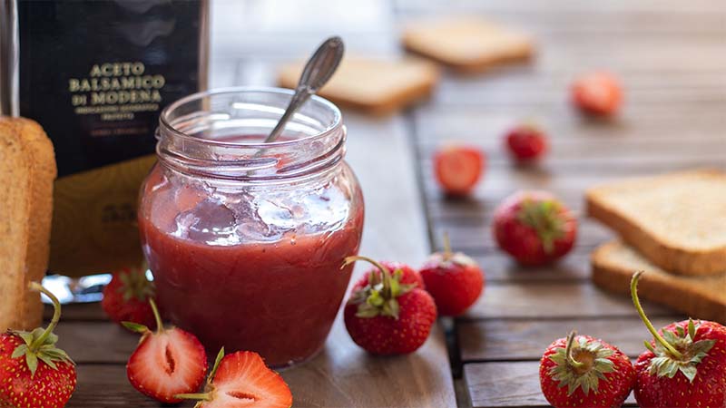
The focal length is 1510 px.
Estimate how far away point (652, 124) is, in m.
0.81
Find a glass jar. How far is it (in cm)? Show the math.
Location: (250, 221)
Edges: (237, 88), (272, 365)
Size in pixels = √((272 − 237)² + (365 − 88)²) = 279 px
Real size ≈ 9.7 cm
Distance = focal length × real size / size in pixels = 1510 × 9.7 / 279 = 52.5 cm
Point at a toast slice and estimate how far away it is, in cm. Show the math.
Location: (372, 82)
Edges: (278, 81), (436, 82)
Size in pixels = √((436 − 278)² + (82 − 81)²) = 158 px
Real size ≈ 8.6 cm
Distance = focal length × real size / size in pixels = 1510 × 8.6 / 158 = 82.2 cm
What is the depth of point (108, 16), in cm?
55.3
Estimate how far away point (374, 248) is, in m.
0.63
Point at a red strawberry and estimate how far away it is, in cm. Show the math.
Location: (165, 361)
Edges: (131, 322), (186, 392)
Size in pixels = √((186 − 131)² + (392 − 322)²) = 89 px
Real size ≈ 3.0 cm
Distance = focal length × real size / size in pixels = 1510 × 3.0 / 89 = 50.9 cm
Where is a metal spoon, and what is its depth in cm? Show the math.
Location: (311, 79)
Edges: (268, 142), (340, 38)
Size in pixels = √((340 − 268)² + (142 − 38)²) = 126 px
Real size ≈ 4.7 cm
Distance = focal length × real size / size in pixels = 1510 × 4.7 / 126 = 56.3 cm
